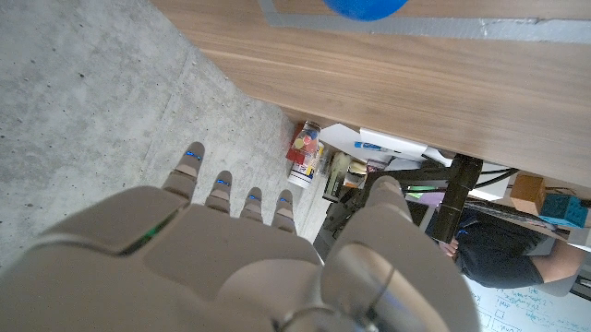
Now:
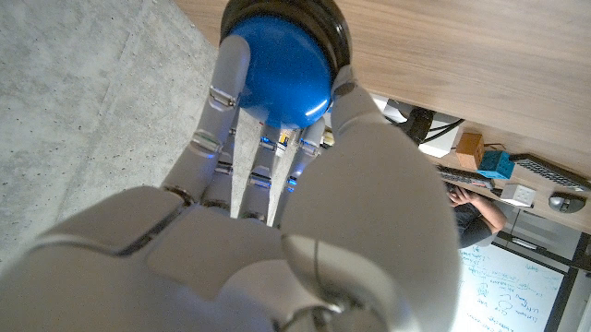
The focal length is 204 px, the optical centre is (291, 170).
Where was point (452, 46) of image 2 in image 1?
[517, 109]
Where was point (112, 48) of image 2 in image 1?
[155, 110]
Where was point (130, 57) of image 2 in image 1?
[171, 115]
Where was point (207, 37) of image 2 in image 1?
[239, 86]
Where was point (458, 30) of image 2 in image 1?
[526, 96]
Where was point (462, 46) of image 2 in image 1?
[530, 110]
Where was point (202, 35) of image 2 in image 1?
[234, 85]
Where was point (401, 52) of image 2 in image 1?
[449, 110]
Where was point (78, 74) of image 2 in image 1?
[126, 137]
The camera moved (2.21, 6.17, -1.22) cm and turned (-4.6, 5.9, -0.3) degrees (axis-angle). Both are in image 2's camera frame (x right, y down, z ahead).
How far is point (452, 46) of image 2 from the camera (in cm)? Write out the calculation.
Match in image 1: (517, 109)
Lens distortion: small, but non-square pixels can throw off triangulation
Estimated depth ~ 24.8 cm
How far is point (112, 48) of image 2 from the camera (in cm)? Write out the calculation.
Match in image 1: (155, 110)
Lens distortion: small, but non-square pixels can throw off triangulation
Estimated depth ~ 35.4 cm
